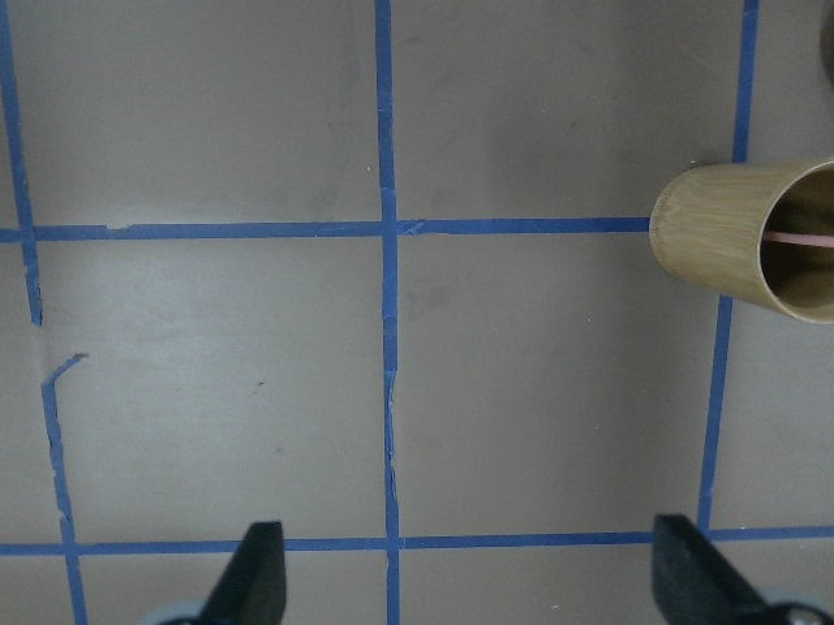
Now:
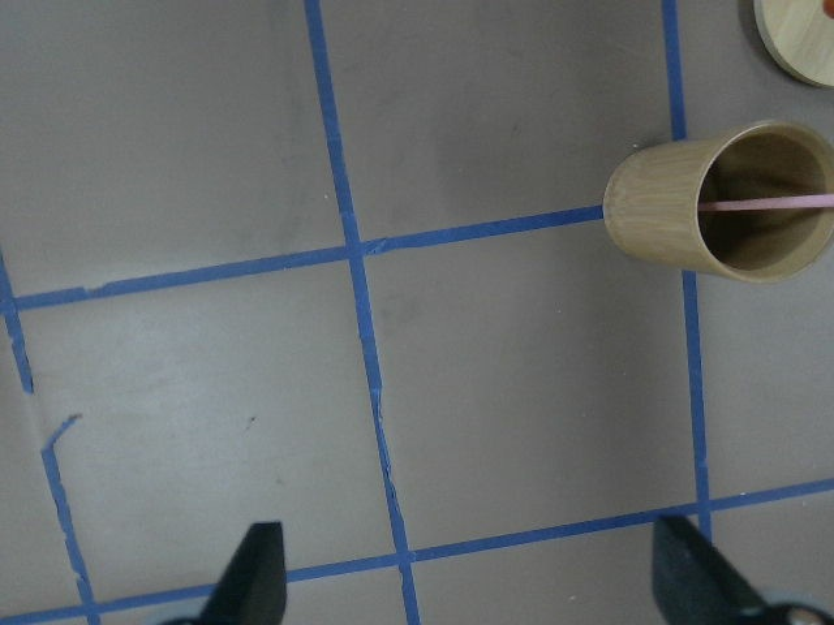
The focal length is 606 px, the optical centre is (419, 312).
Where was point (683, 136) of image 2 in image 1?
[743, 158]
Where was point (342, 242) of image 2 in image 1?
[377, 218]
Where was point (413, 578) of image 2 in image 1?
[399, 565]
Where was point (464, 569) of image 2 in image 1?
[451, 563]
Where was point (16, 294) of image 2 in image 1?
[36, 224]
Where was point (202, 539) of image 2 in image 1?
[193, 497]
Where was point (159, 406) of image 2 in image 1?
[168, 358]
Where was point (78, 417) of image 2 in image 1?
[84, 356]
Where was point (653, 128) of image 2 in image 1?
[714, 146]
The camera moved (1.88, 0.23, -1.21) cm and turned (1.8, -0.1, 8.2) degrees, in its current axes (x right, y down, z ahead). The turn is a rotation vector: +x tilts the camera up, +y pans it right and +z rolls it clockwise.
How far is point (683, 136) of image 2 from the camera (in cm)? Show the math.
Same point in image 1: (743, 158)
Lens distortion: small
With the camera's turn undone = (743, 158) rotated by (-1.8, 0.1, -8.2) degrees = (718, 134)
Shift in x = 718 - 683 = 35 px
Pixels from centre = 718 - 419 = 299 px
Depth = (focal length * move right - pixels from centre * move ahead) / shift = (606 * 1.88 - 299 * (-1.21)) / 35 = (1139.28 - (-361.79)) / 35 = 1501.07 / 35 = 42.9 cm
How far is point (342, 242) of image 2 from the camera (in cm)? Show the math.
Same point in image 1: (377, 218)
Lens distortion: small
With the camera's turn undone = (377, 218) rotated by (-1.8, 0.1, -8.2) degrees = (367, 244)
Shift in x = 367 - 342 = 25 px
Pixels from centre = 367 - 419 = -52 px
Depth = (focal length * move right - pixels from centre * move ahead) / shift = (606 * 1.88 - (-52) * (-1.21)) / 25 = (1139.28 - 62.92) / 25 = 1076.36 / 25 = 43.1 cm
